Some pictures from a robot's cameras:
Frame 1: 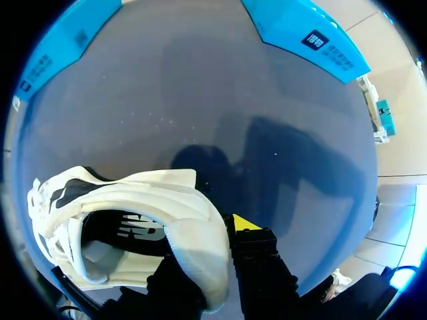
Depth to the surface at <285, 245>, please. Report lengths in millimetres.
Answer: 192 millimetres
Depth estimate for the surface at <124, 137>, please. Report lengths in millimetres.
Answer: 142 millimetres
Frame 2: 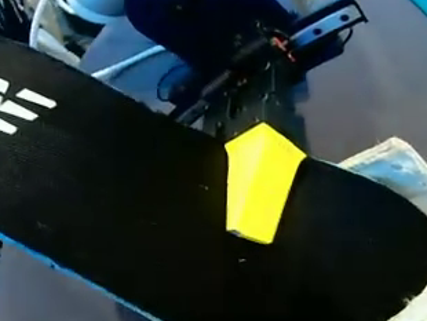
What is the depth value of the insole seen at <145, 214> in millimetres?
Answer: 82 millimetres
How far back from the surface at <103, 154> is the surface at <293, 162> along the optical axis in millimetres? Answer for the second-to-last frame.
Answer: 67 millimetres
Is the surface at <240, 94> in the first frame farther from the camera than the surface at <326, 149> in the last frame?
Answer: No
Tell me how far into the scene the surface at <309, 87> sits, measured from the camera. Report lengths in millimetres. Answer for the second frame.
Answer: 302 millimetres
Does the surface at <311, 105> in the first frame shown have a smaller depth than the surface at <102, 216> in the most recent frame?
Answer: No
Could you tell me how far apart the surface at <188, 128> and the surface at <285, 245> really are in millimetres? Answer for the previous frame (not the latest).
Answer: 236 millimetres
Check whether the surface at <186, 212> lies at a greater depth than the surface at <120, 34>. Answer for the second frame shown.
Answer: No
